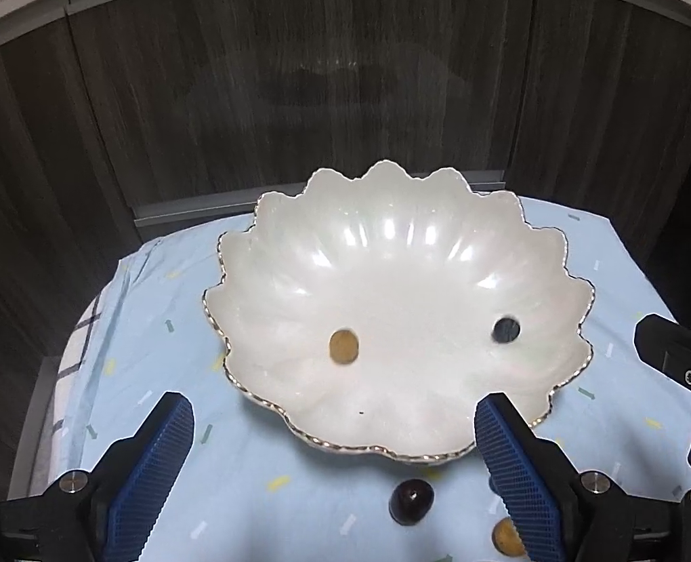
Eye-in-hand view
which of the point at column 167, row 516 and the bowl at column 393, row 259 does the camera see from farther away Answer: the bowl at column 393, row 259
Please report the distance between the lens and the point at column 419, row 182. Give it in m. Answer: 0.391 meters
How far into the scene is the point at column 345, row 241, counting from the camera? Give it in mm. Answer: 387 millimeters
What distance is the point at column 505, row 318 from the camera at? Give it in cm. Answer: 31.7 centimeters
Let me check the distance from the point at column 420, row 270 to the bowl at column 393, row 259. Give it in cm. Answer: 2.7 centimeters
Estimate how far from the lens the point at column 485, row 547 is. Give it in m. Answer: 0.213 meters
